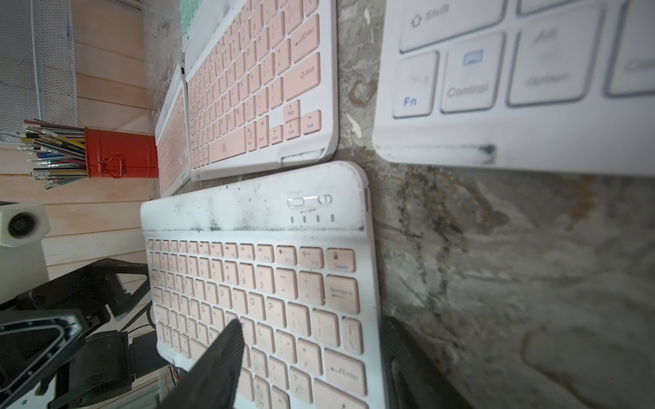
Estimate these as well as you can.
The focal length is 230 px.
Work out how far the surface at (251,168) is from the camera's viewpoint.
The camera is 0.172 m from the surface at (251,168).
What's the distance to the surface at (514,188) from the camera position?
It's about 0.064 m away.
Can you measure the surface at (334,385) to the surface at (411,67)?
About 0.133 m, straight-line.
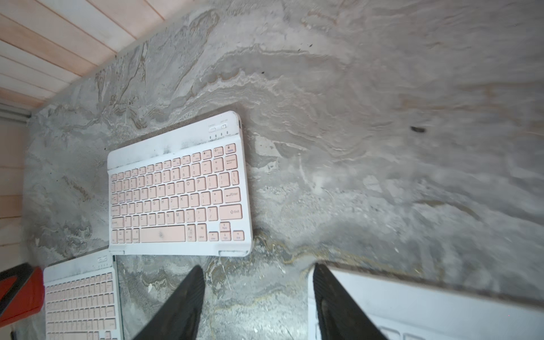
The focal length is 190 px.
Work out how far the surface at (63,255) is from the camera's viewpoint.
The camera is 0.385 m from the surface at (63,255).
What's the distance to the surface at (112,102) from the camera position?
It's about 0.357 m away.
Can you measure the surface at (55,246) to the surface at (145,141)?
About 0.343 m, straight-line.
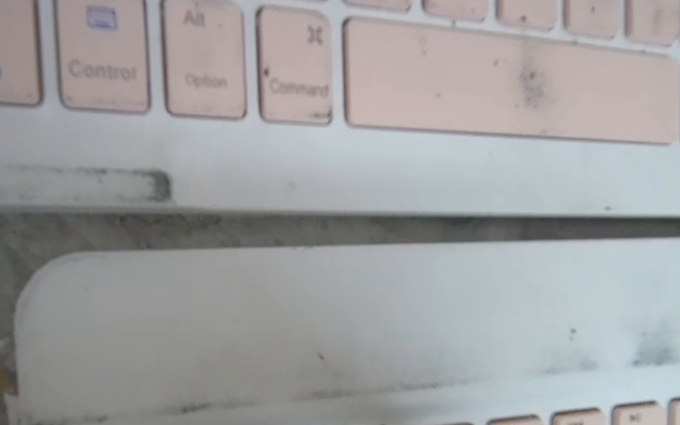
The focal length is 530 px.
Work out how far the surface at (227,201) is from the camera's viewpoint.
The camera is 0.094 m from the surface at (227,201).
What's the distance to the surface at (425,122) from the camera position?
It's about 0.110 m away.
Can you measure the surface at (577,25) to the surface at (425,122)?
About 0.042 m, straight-line.
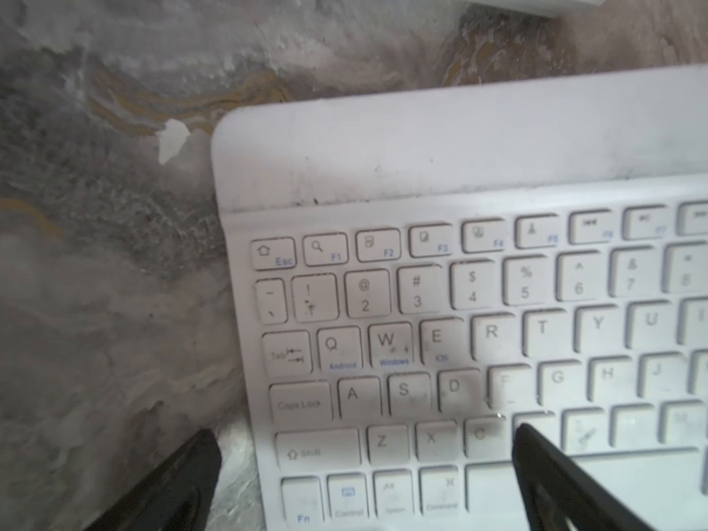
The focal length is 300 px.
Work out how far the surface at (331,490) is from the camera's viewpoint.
The camera is 0.102 m from the surface at (331,490).
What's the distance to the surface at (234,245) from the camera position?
It's about 0.093 m away.
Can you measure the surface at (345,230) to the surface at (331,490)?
About 0.084 m, straight-line.
